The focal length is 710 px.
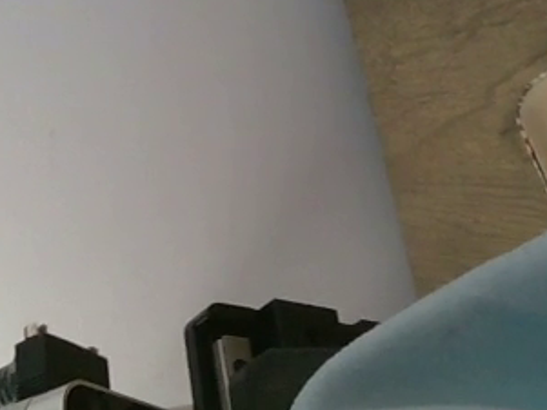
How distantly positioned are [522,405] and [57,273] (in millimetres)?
634

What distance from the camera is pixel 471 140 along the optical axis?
55.3 cm

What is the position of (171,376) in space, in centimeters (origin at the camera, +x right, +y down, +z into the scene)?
(-10.3, 17.4, 71.3)

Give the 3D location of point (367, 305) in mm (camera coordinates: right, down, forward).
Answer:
(103, 111, 776)

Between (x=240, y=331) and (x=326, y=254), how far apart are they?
1.828 feet

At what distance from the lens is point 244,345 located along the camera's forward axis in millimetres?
204

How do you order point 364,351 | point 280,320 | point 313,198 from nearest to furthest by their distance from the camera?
1. point 364,351
2. point 280,320
3. point 313,198

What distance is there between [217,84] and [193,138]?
0.06m

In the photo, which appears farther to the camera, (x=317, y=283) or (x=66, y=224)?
(x=317, y=283)

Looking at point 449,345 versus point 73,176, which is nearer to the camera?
point 449,345

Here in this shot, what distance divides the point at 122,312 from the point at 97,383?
56.1 centimetres

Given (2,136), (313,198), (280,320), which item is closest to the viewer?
(280,320)

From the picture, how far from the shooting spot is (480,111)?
531 mm

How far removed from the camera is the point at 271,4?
729mm

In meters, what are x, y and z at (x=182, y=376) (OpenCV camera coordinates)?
(-0.093, 0.175, 0.718)

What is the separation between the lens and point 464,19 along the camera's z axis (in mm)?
515

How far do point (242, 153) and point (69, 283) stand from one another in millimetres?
215

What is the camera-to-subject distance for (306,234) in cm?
75.2

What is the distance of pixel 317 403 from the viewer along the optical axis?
9.2 centimetres

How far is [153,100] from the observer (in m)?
0.70

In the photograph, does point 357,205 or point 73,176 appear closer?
point 73,176

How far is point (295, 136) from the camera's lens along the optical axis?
743mm

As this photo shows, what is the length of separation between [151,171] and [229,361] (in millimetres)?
524
